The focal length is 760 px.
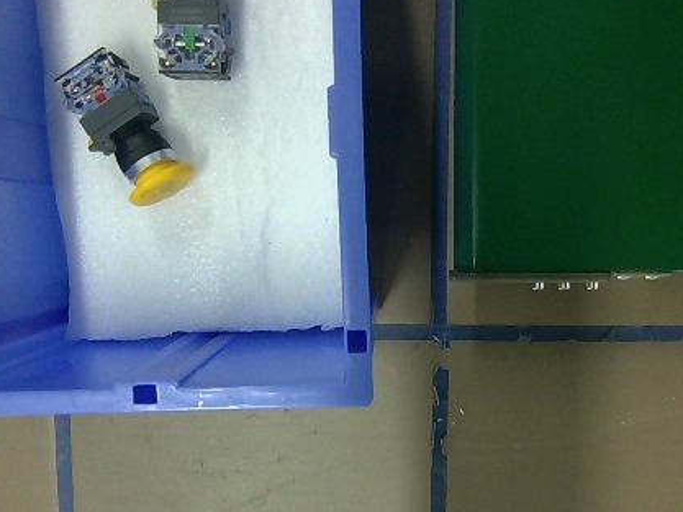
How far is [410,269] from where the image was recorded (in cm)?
46.5

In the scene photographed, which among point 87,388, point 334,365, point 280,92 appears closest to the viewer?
point 87,388

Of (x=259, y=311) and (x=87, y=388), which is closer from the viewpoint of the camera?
(x=87, y=388)

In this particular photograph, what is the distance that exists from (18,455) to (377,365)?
0.777 feet

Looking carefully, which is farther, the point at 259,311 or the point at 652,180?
the point at 259,311

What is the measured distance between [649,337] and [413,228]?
0.16 metres

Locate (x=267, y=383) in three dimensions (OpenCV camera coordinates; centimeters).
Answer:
(-3.3, 5.7, 33.6)

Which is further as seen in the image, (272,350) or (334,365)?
(272,350)

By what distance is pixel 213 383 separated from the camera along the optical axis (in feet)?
1.12

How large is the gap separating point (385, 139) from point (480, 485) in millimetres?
224

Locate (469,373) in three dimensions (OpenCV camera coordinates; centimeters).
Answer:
(7.9, 7.3, 46.6)

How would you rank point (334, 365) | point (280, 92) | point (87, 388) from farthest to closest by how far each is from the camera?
1. point (280, 92)
2. point (334, 365)
3. point (87, 388)

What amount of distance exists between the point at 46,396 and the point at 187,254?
0.13 metres

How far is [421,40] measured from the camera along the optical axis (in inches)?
17.98

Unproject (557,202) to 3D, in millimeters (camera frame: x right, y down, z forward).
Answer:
(110, -28, 385)

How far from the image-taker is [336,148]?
327 mm

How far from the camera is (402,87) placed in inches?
18.08

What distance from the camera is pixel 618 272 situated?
385 mm

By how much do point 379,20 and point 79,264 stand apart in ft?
0.74

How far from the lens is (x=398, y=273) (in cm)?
46.5

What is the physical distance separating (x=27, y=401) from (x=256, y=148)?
18.4 cm

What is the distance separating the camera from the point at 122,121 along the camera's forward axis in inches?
16.21

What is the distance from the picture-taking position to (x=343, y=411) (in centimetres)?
47.2
